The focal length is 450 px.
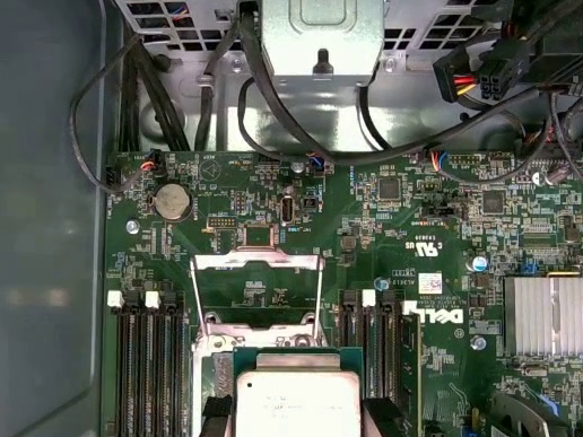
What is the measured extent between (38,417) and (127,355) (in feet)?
0.200

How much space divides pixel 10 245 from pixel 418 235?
20.0 cm

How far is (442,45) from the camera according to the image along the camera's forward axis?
0.265m

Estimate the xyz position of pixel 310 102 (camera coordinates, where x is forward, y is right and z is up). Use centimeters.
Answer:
(27.6, 1.1, 7.0)

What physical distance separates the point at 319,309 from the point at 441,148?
0.118 metres

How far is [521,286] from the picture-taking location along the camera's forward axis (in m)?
0.245

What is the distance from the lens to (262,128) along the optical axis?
27.3 centimetres

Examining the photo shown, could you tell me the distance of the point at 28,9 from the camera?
0.180m

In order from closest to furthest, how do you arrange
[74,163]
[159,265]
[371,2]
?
[371,2] < [74,163] < [159,265]

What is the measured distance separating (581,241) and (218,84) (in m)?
0.228

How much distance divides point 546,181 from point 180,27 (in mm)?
220

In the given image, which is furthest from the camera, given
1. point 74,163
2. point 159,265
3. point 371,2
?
point 159,265

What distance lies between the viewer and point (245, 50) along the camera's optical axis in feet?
0.621

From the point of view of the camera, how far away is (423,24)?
24.3cm

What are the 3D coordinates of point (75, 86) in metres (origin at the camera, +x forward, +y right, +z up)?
(0.221, -0.109, 0.066)

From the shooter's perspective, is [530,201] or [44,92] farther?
[530,201]

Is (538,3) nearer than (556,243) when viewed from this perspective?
Yes

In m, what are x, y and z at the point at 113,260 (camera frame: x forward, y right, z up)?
(0.250, -0.102, -0.024)

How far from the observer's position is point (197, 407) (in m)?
0.239

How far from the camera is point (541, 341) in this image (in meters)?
0.239

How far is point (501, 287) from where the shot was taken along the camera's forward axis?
0.825ft

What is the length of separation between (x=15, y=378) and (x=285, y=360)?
11.0 centimetres

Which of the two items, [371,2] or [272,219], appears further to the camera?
[272,219]
